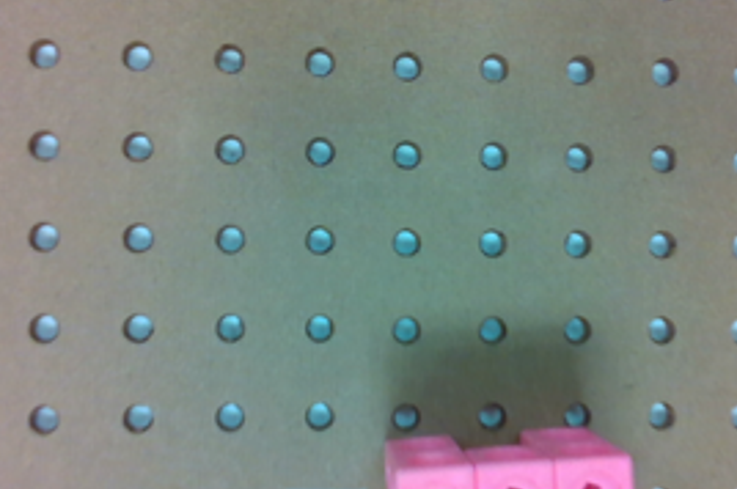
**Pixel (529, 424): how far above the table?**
0.000m.

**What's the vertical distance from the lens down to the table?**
0.244m.

